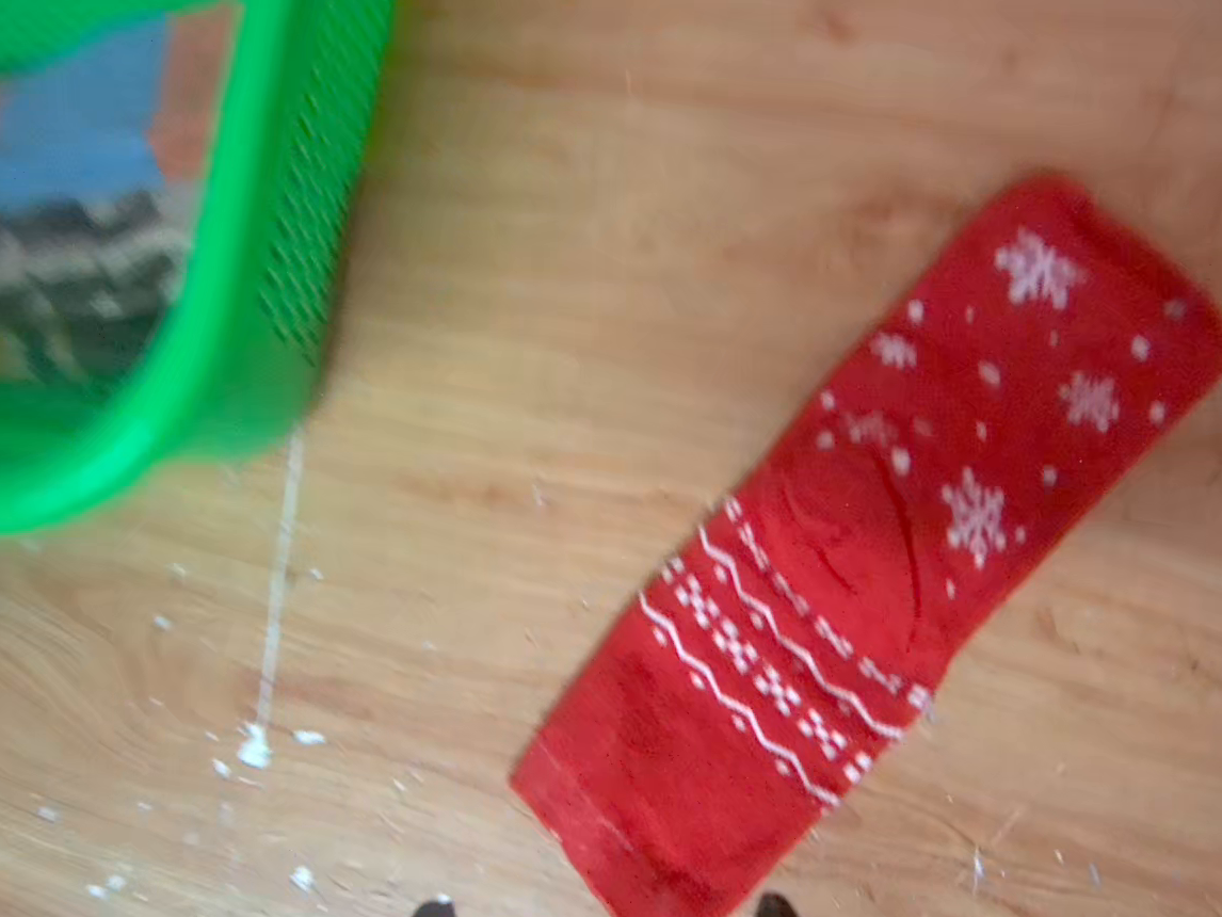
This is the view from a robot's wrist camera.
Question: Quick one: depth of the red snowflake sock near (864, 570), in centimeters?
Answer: 21.1 centimeters

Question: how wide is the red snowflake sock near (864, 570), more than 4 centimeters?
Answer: Yes

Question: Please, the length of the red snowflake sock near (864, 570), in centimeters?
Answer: 24.6 centimeters

